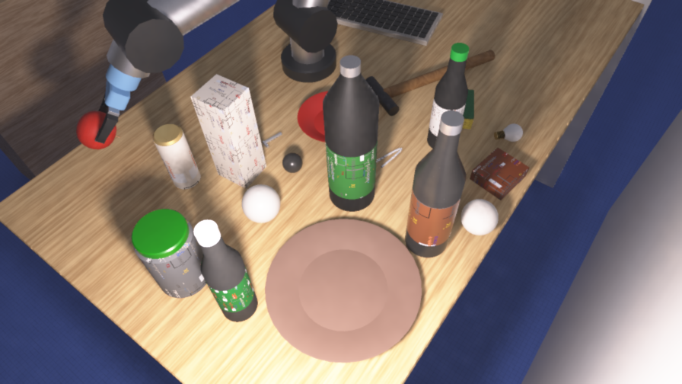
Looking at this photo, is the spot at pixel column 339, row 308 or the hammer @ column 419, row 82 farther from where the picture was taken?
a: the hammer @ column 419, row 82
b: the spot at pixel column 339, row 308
a
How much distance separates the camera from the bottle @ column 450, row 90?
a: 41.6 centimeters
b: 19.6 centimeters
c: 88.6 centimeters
c
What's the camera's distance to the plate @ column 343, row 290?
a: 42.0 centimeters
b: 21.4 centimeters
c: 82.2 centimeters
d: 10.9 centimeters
c
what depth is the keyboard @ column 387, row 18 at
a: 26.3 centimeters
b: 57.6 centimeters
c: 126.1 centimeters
c
